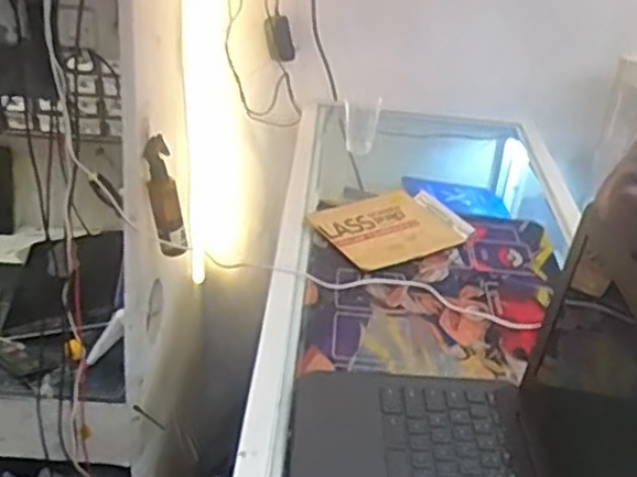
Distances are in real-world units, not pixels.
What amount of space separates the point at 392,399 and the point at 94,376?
576 millimetres

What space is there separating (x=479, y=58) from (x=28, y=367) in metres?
0.923

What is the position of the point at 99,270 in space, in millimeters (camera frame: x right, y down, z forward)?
(-397, 59, 1362)

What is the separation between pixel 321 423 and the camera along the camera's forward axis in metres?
0.620

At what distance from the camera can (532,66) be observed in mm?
1372

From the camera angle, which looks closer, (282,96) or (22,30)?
(22,30)

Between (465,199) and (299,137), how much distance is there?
30.8cm

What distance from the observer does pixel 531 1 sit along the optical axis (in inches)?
52.48

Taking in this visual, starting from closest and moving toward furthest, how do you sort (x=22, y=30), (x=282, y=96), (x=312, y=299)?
1. (x=312, y=299)
2. (x=22, y=30)
3. (x=282, y=96)

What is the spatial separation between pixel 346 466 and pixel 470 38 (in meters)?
0.977

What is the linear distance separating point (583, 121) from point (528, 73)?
136mm

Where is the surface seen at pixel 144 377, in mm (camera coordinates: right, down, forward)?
(-247, 198, 1062)

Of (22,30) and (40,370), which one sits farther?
(40,370)

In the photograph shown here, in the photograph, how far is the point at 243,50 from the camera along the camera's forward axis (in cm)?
123.3

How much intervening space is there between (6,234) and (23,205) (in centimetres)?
7.5

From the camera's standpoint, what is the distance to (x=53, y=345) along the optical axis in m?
1.107

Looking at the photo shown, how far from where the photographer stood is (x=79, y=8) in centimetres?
90.1

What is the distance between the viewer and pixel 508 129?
1281 millimetres

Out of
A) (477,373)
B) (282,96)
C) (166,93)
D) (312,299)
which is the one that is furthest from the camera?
(282,96)

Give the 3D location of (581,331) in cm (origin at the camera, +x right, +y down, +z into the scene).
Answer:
(28.6, 10.1, 80.2)

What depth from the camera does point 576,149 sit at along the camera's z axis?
138.7 centimetres

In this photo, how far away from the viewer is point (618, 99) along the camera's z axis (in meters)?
1.137
